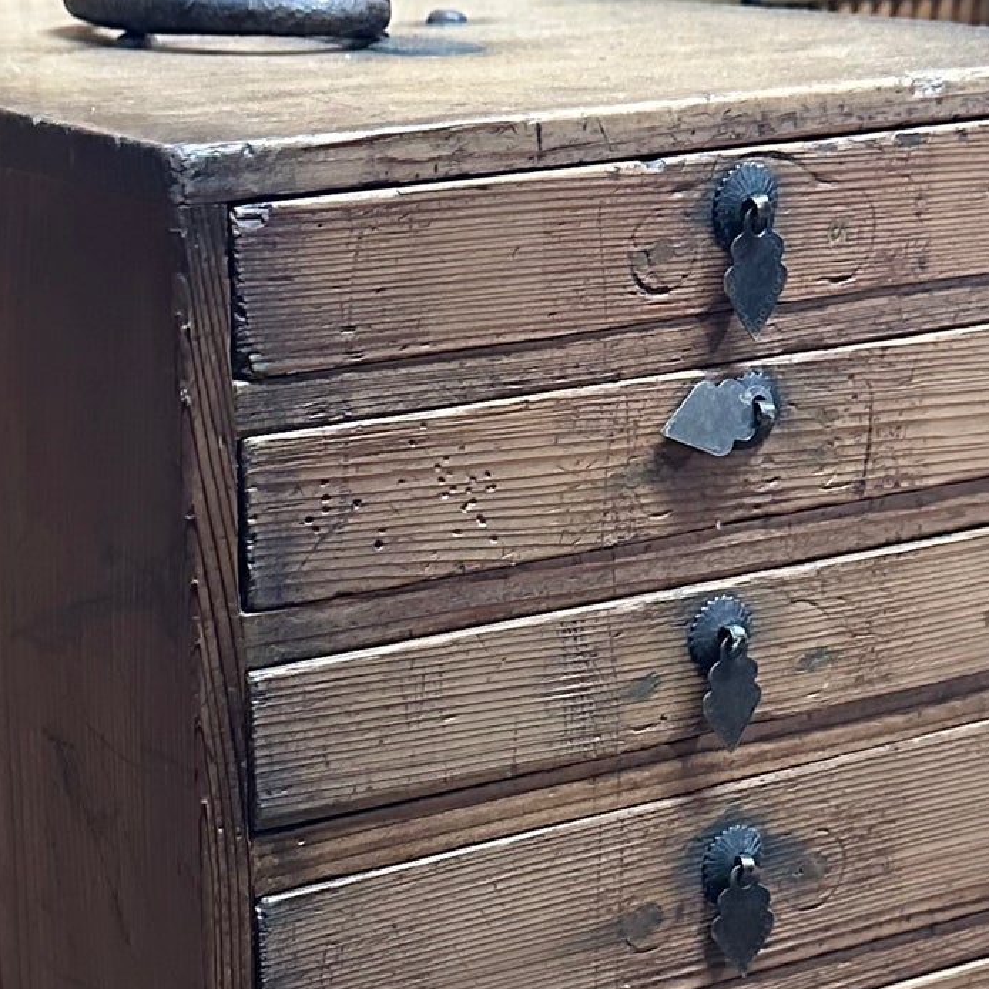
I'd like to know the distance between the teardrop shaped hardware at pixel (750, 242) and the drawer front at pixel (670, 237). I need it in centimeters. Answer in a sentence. The distance of the teardrop shaped hardware at pixel (750, 242) from the drawer front at pixel (670, 237) is about 2.4 centimetres.
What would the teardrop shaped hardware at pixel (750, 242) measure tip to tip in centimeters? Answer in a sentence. The length of the teardrop shaped hardware at pixel (750, 242) is about 4.4 centimetres.
